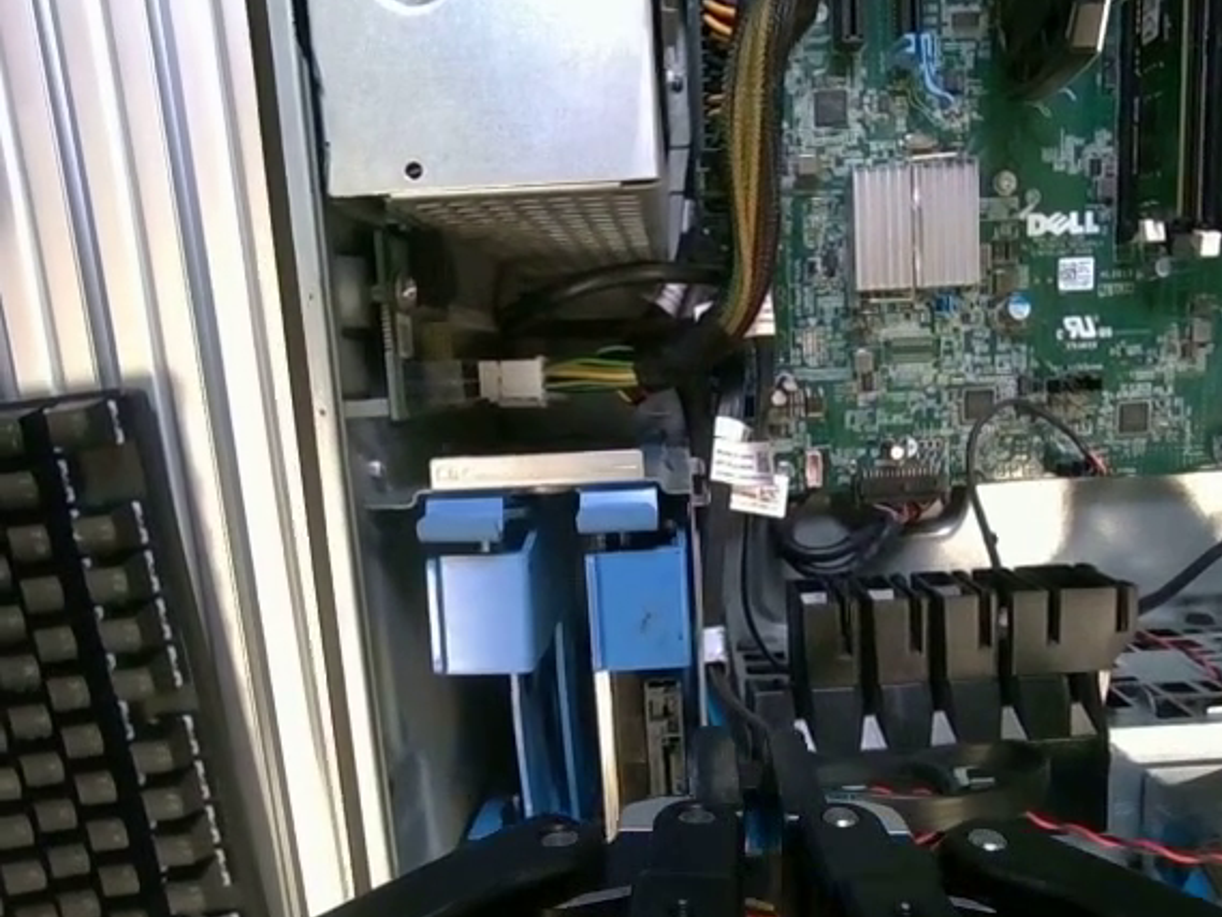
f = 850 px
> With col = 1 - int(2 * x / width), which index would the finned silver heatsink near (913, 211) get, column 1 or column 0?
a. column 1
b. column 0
b
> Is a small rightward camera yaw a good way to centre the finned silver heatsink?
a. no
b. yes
b
